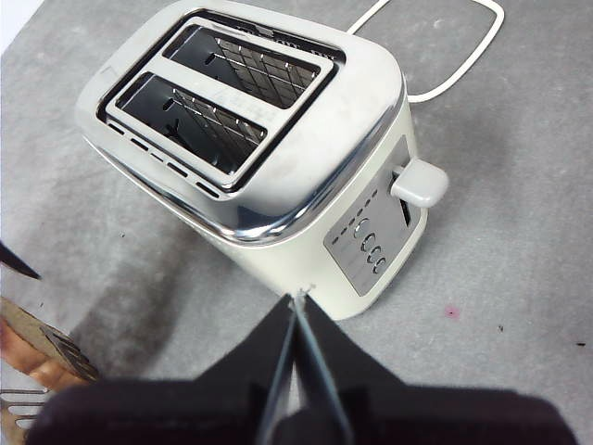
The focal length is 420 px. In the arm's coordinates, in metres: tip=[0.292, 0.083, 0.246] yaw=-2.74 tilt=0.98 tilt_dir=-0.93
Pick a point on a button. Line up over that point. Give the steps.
Button: at (362, 228)
Going straight down, the gripper lands at: (398, 412)
Gap right in the image ≈ 0.004 m
Gap up in the image ≈ 0.087 m
Image right, in the arm's axes = (cos(yaw), sin(yaw)) = (cos(-2.74), sin(-2.74)) = (-0.920, -0.391)
Image up, in the arm's axes = (-sin(yaw), cos(yaw)) = (0.391, -0.920)
Move = gap right * image right + gap up * image up = 0.004 * (-0.920, -0.391) + 0.087 * (0.391, -0.920) = (0.030, -0.082) m
Target = tip + move = (0.292, 0.083) + (0.030, -0.082) = (0.322, 0.001) m
Length of the move = sqrt(0.030^2 + (-0.082)^2) = 0.087 m
Already lined up (within 0.02 m)? 0.087 >= 0.02, so no
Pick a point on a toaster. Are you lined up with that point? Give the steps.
Toaster: at (277, 139)
Going straight down, the gripper lands at: (398, 412)
Gap right in the image ≈ -0.032 m
Gap up in the image ≈ 0.120 m
Image right, in the arm's axes = (cos(yaw), sin(yaw)) = (cos(-2.74), sin(-2.74)) = (-0.920, -0.391)
Image up, in the arm's axes = (-sin(yaw), cos(yaw)) = (0.391, -0.920)
Move = gap right * image right + gap up * image up = -0.032 * (-0.920, -0.391) + 0.120 * (0.391, -0.920) = (0.076, -0.098) m
Target = tip + move = (0.292, 0.083) + (0.076, -0.098) = (0.368, -0.015) m
Length of the move = sqrt(0.076^2 + (-0.098)^2) = 0.124 m
Lined up (within 0.02 m)? 0.124 >= 0.02, so no
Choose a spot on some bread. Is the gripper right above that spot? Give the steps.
Bread: at (28, 349)
Going straight down, the gripper lands at: (398, 412)
Gap right in the image ≈ -0.249 m
Gap up in the image ≈ 0.033 m
Image right, in the arm's axes = (cos(yaw), sin(yaw)) = (cos(-2.74), sin(-2.74)) = (-0.920, -0.391)
Image up, in the arm's axes = (-sin(yaw), cos(yaw)) = (0.391, -0.920)
Move = gap right * image right + gap up * image up = -0.249 * (-0.920, -0.391) + 0.033 * (0.391, -0.920) = (0.242, 0.067) m
Target = tip + move = (0.292, 0.083) + (0.242, 0.067) = (0.534, 0.150) m
Length of the move = sqrt(0.242^2 + 0.067^2) = 0.251 m
Lined up (within 0.02 m)? 0.251 >= 0.02, so no
